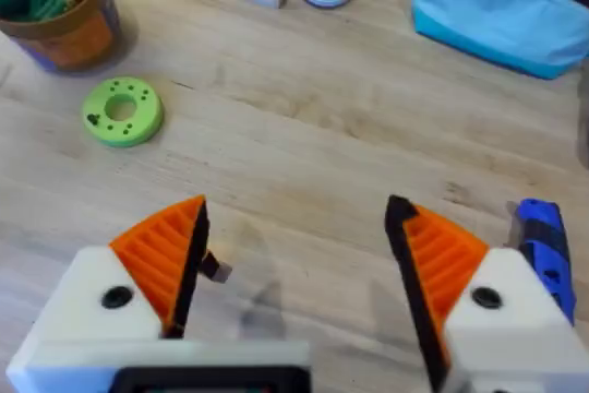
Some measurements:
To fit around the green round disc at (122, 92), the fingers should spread 9.2 cm.
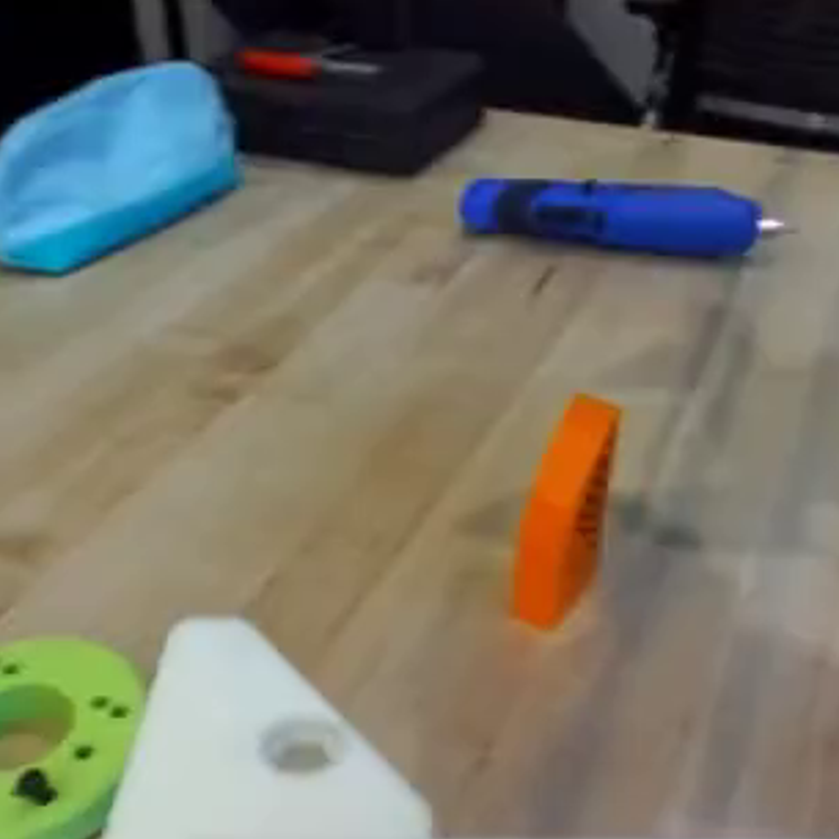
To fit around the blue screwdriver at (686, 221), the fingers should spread 4.5 cm.
